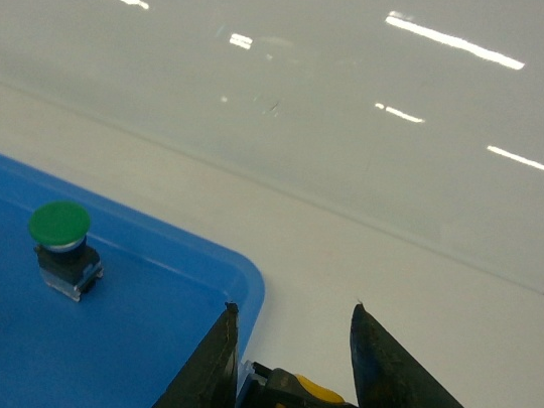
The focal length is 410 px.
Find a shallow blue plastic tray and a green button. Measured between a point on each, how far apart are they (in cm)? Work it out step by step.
Shallow blue plastic tray: pixel (41, 378), depth ≈ 27.4 cm
Green button: pixel (59, 223), depth ≈ 26.7 cm
Offset in the image plane ≈ 10.7 cm
Depth offset = 27.4 - 26.7 = 0.7 cm
Distance = √(offset in the image plane² + depth offset²) = √(10.7² + 0.7²) = 10.7 cm
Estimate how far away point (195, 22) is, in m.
0.412
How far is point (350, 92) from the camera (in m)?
0.411
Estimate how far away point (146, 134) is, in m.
0.478
